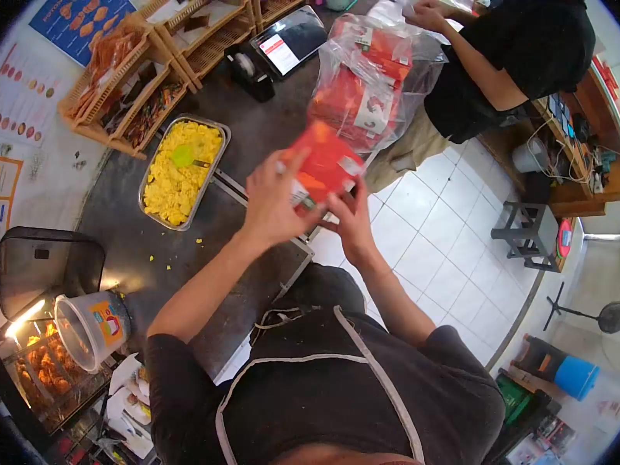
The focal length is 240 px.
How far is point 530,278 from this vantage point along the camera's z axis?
4.846 ft

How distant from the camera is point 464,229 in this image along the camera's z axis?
1.464 meters

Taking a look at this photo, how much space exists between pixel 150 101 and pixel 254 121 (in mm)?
402

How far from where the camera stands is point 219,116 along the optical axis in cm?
63.8

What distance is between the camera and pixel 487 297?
150.8cm

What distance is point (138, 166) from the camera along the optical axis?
0.588 m

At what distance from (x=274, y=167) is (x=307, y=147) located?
2.31 inches

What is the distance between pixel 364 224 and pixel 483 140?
178.9 cm

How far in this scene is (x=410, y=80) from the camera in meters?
0.430

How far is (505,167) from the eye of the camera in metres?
1.435

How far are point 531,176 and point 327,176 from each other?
2168 millimetres

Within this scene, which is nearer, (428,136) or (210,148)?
(210,148)

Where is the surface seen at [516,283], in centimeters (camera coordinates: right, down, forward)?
(184.4, 46.6, 149.7)

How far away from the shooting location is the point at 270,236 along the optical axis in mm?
337

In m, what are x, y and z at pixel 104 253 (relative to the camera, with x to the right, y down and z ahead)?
(-0.726, 0.075, 0.598)

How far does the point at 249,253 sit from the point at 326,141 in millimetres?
204

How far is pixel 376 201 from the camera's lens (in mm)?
1448

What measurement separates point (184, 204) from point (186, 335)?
39.1 cm

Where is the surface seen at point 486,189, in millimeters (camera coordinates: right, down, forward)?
(1386, -333, 1473)
